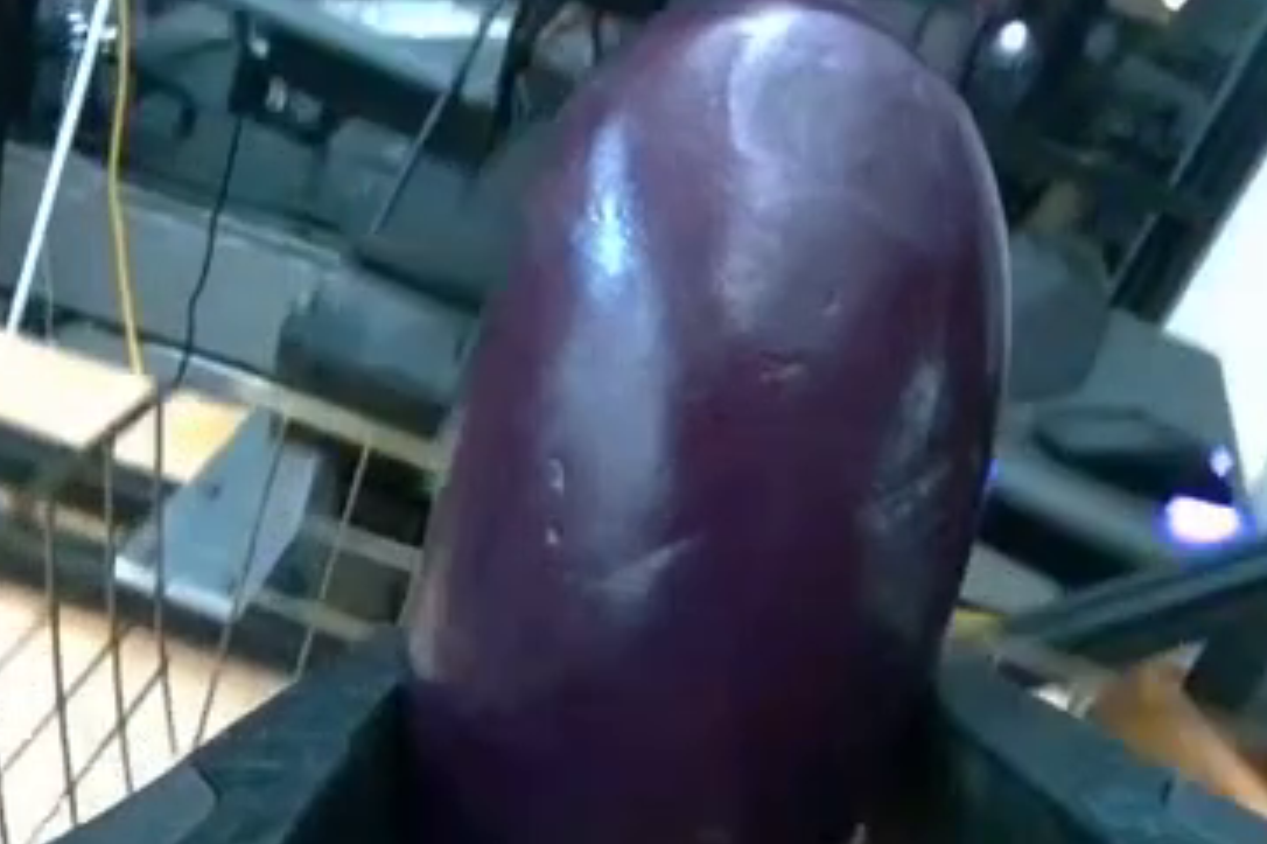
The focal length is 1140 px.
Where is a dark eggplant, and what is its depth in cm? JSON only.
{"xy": [712, 495], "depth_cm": 7.2}
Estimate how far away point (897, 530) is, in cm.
7.5
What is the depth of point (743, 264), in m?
0.07
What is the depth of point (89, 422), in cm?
50.8
